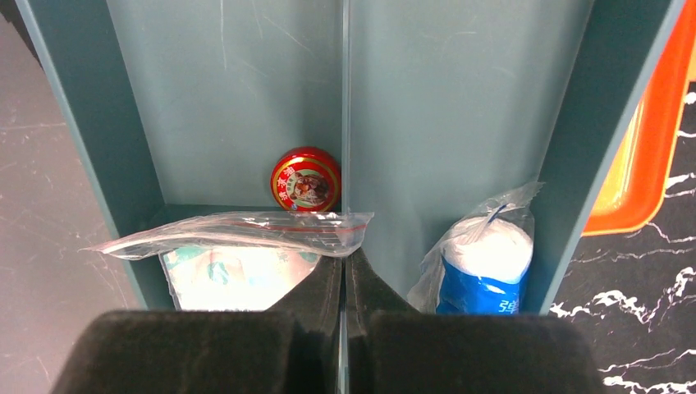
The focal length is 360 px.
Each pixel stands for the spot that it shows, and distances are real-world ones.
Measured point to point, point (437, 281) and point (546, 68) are 8 cm apart.
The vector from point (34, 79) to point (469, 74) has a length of 40 cm.
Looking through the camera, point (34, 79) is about 33 cm away.
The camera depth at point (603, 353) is 38 cm.
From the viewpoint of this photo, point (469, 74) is 12 cm away.
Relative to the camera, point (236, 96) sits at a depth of 13 cm.
